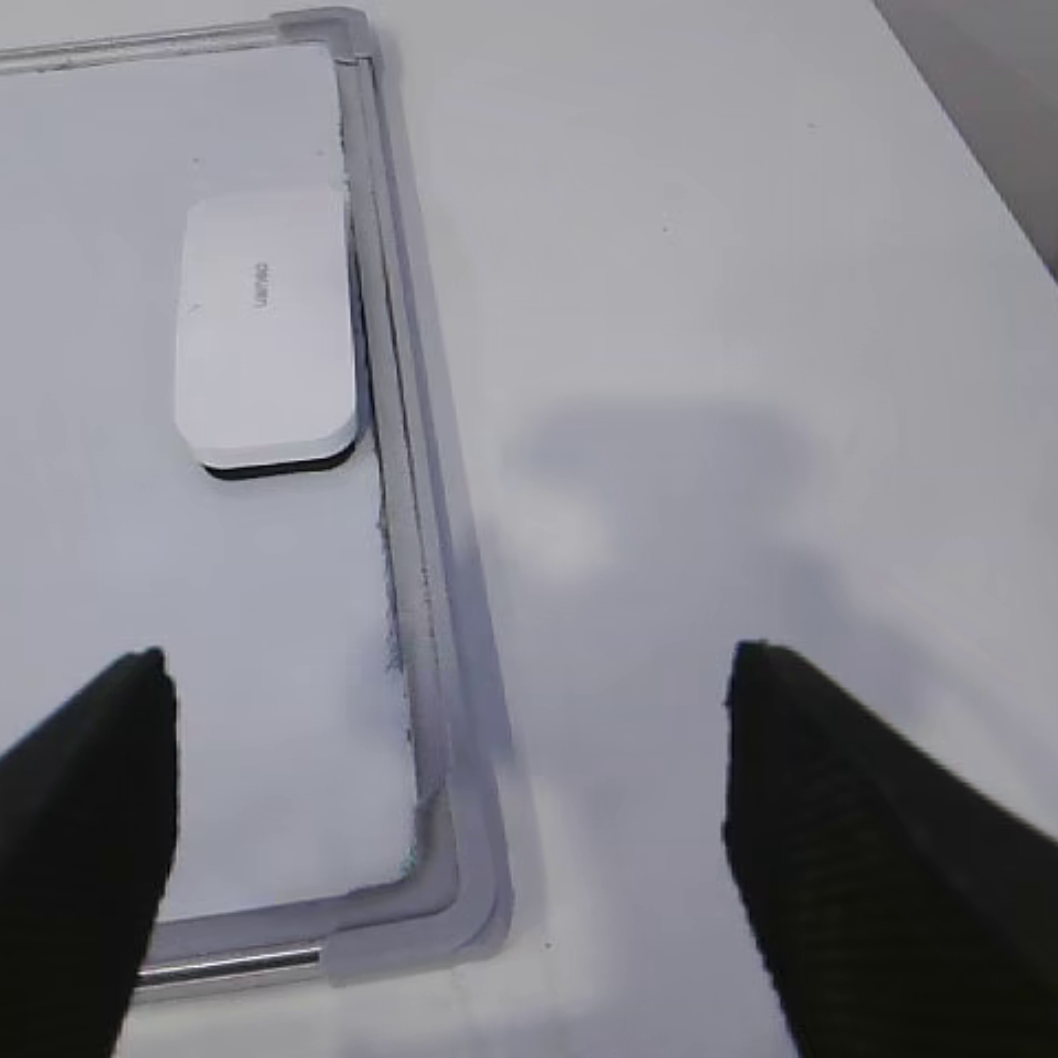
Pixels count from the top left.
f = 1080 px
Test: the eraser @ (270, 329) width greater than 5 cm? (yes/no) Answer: yes
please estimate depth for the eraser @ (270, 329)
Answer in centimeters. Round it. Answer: around 37 cm
